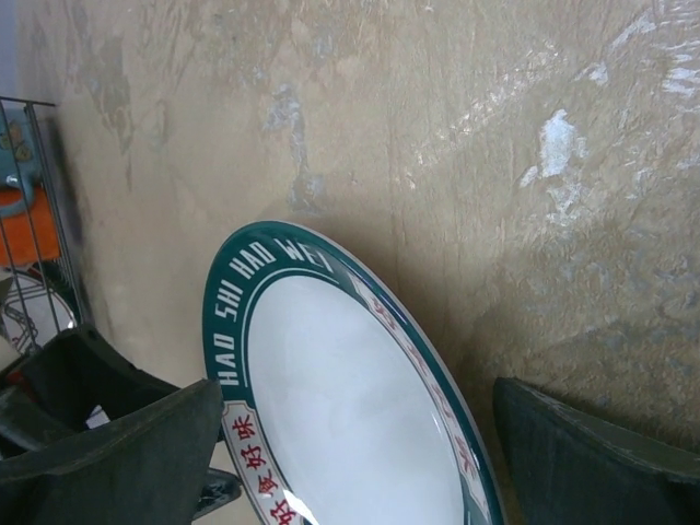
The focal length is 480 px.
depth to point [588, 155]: 11 centimetres.
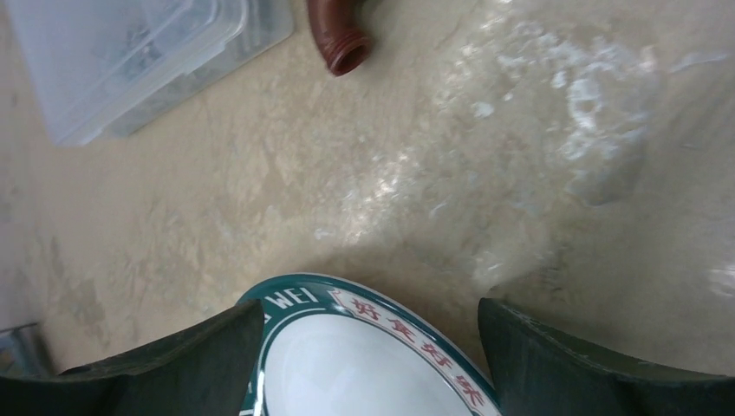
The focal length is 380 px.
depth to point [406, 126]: 15 centimetres.
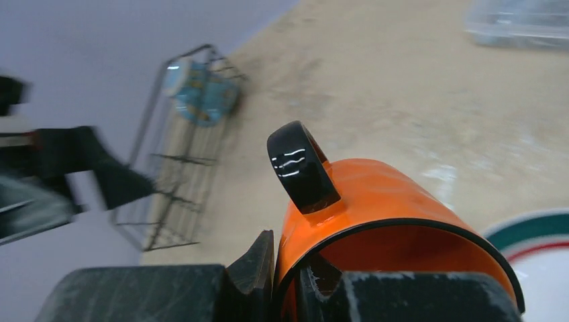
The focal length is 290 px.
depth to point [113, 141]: 80 centimetres.
